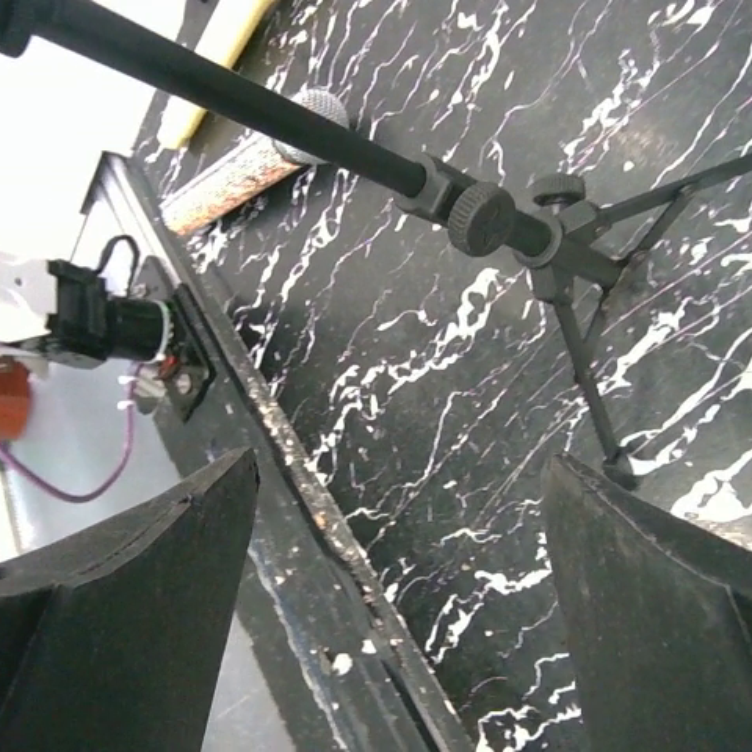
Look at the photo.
Q: If this photo were printed mirror-reversed across a two-page spread, which page would the tripod stand located at 550,238 be on, right or left?
A: Left.
Q: Which way, right or left, should you tell someone standing in front of the camera and facing it to turn so the tripod stand located at 550,238 is straight ahead?
A: Left.
